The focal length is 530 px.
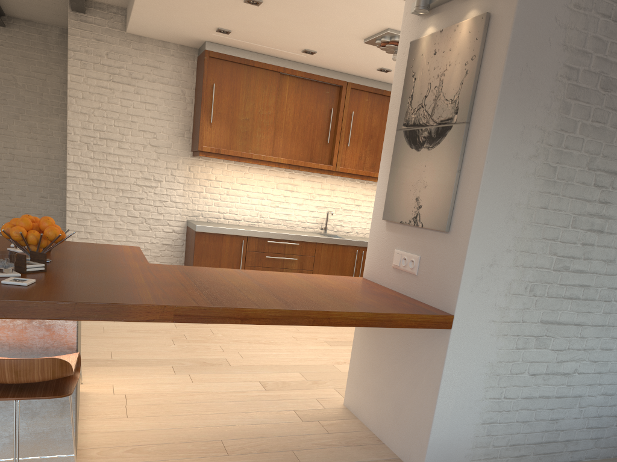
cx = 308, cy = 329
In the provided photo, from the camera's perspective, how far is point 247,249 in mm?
6117

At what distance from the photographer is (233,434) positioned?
3080 mm

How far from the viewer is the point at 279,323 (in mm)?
2279

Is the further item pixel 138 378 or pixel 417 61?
pixel 138 378

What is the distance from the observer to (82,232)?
5.97 meters

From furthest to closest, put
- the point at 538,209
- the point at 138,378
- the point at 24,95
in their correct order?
the point at 24,95
the point at 138,378
the point at 538,209

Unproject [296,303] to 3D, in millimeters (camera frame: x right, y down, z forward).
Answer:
(-54, -117, 2423)

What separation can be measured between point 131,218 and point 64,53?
255cm

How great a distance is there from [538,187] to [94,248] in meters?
2.55

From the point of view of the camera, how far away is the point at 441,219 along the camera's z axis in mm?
2691

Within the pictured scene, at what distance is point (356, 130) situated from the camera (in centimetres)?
638

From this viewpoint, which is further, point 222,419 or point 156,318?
point 222,419

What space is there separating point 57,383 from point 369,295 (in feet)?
5.27

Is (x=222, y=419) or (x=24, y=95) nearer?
(x=222, y=419)

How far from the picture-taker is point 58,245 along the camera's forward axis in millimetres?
3180

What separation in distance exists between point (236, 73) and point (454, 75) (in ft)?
12.3

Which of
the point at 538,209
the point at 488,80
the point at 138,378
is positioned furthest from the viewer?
the point at 138,378

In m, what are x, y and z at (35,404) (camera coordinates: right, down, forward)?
(-1.20, 0.34, 2.32)

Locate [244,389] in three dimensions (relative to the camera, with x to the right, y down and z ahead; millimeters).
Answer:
(-456, 437, 3769)

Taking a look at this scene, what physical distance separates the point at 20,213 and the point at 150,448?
222 inches

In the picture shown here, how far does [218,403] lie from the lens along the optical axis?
3.48 meters

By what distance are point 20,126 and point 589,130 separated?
679 centimetres

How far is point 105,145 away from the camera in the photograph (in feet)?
19.1
